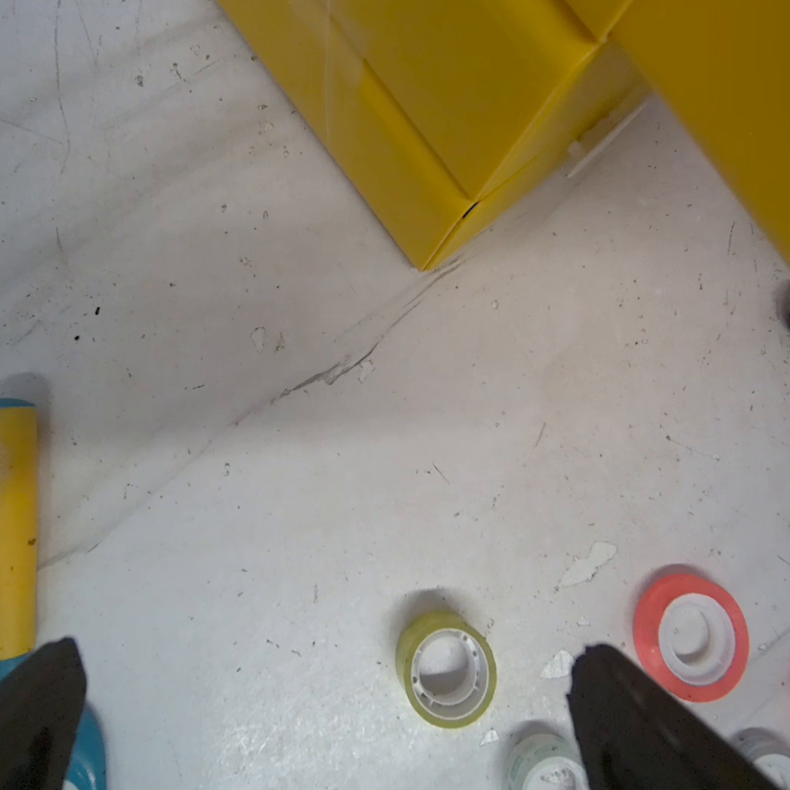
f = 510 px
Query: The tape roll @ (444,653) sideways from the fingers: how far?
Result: right: 2.1 inches
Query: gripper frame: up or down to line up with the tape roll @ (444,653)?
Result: down
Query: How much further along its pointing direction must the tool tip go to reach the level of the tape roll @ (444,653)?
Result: around 4.0 inches
